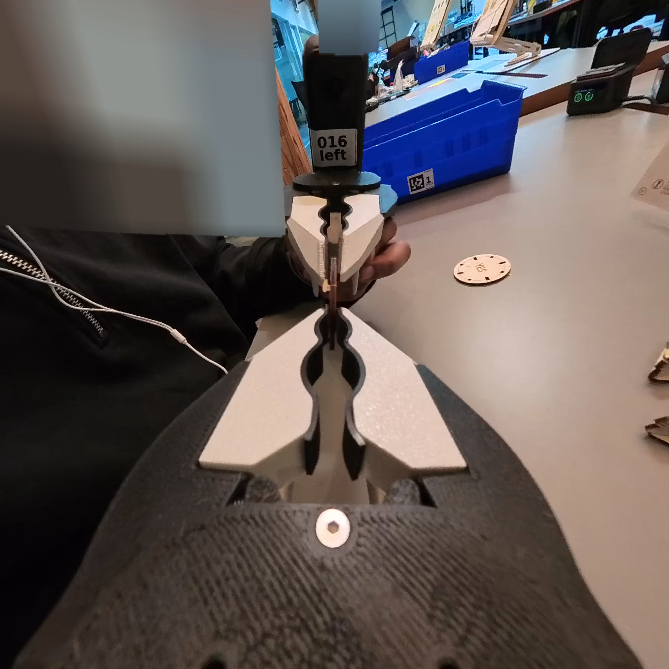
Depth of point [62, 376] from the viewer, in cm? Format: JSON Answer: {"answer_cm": 18.9}
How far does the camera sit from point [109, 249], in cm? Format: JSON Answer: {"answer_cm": 25.5}
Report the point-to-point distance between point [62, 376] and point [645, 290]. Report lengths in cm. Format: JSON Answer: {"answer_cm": 42.8}
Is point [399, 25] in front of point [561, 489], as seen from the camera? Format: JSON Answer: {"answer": false}
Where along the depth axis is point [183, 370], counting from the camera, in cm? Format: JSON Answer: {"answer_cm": 26.6}
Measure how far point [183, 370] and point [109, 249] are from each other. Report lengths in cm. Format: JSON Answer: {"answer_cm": 12.8}
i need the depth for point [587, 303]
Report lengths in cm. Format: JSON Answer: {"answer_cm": 22.6}
